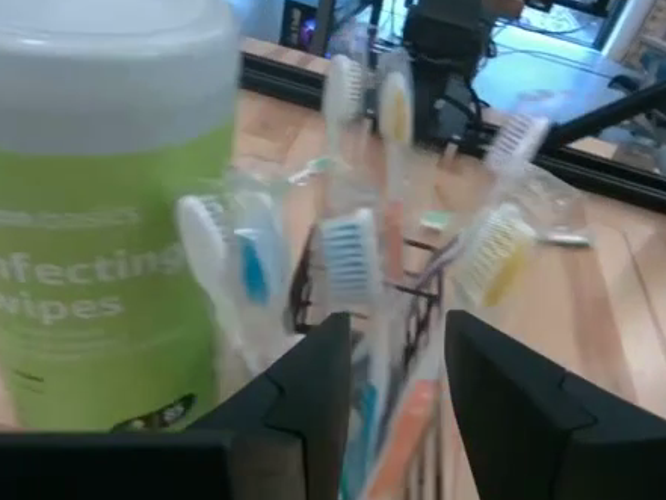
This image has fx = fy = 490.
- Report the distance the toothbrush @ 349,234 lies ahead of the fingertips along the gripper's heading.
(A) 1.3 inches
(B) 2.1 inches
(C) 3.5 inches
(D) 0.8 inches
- (A)
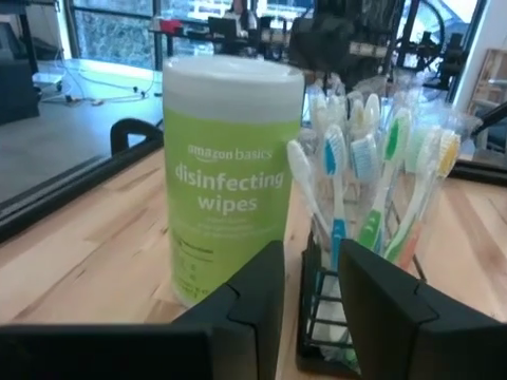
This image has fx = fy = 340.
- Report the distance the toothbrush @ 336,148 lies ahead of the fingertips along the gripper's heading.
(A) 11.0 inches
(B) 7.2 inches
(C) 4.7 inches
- (C)
